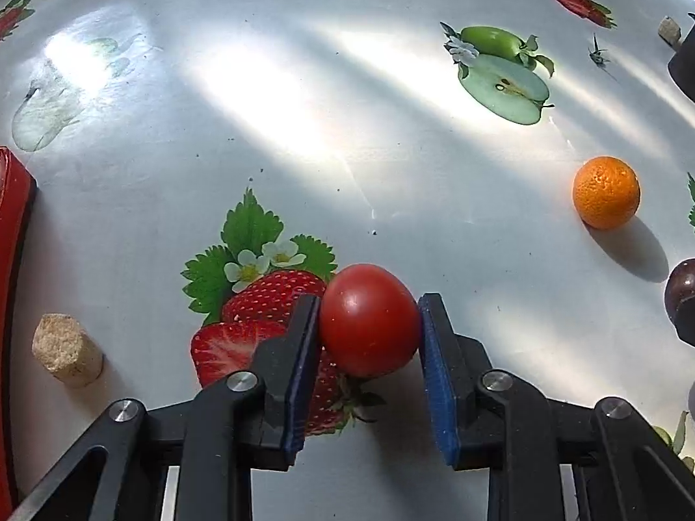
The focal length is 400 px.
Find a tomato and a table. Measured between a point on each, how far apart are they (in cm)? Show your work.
Tomato: at (370, 320), depth: about 10.3 cm
Table: at (324, 114), depth: about 18.7 cm
Offset in the image plane: about 7.6 cm
Depth offset = 18.7 - 10.3 = 8.4 cm
Total distance = sqrt(offset in the image plane^2 + depth offset^2) = sqrt(7.6^2 + 8.4^2) = 11.3 cm
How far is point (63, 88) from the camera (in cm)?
18.1
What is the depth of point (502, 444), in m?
0.064
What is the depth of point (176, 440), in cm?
6.3
